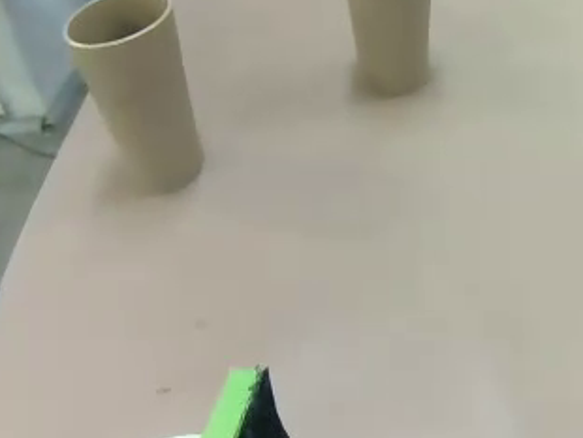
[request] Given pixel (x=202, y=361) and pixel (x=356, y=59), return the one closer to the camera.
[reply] pixel (x=202, y=361)
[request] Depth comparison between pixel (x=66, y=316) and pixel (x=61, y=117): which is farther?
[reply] pixel (x=61, y=117)
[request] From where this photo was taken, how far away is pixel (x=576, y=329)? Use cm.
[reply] 43.7
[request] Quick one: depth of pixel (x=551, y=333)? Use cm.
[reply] 43.9
